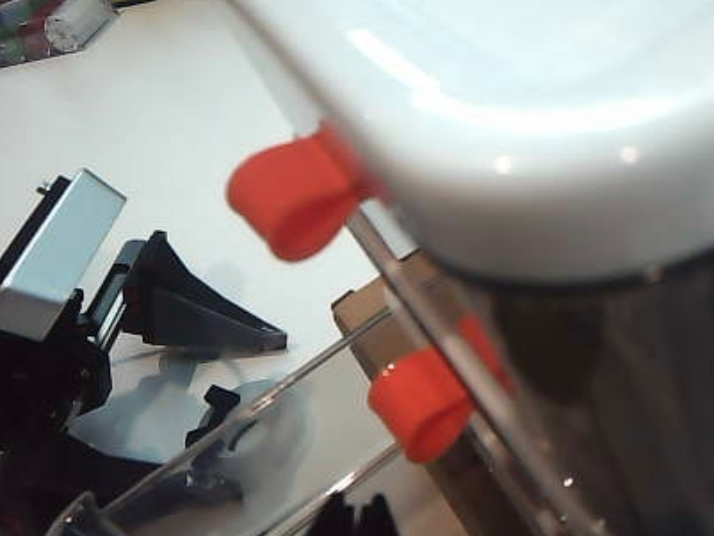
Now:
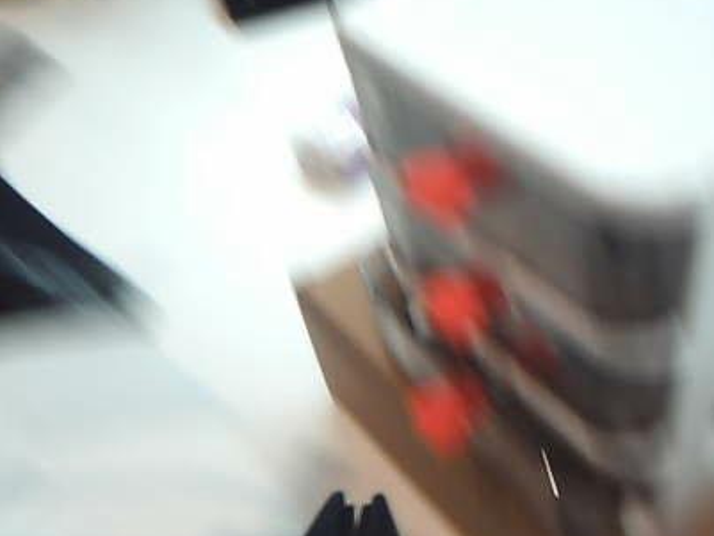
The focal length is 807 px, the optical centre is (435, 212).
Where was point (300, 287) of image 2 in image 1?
[327, 302]
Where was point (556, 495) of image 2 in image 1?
out of view
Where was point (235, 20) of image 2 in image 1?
out of view
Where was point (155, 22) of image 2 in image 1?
hidden
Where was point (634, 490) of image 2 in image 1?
out of view
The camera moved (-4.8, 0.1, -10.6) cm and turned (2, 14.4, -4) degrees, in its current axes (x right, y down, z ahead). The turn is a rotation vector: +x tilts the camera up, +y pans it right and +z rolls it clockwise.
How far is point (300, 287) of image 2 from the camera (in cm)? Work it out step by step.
In image 1: (327, 302)
Lens distortion: small
Corrected for the turn = (327, 302) rotated by (-2, -14.4, 4) degrees = (100, 322)
Parallax in x = 100 - 300 = -200 px
Pixels from centre = 100 - 435 = -335 px
Depth = (focal length · move right - pixels from centre · move ahead) / parallax = (807 · (-4.8) - (-335) · (-10.6)) / (-200) = (-3873.6 - 3551) / (-200) = -7424.6 / (-200) = 37.1 cm
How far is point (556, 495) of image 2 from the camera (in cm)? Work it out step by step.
In image 1: out of view, so can't triangulate
Depth by eye ≈ 23.8 cm
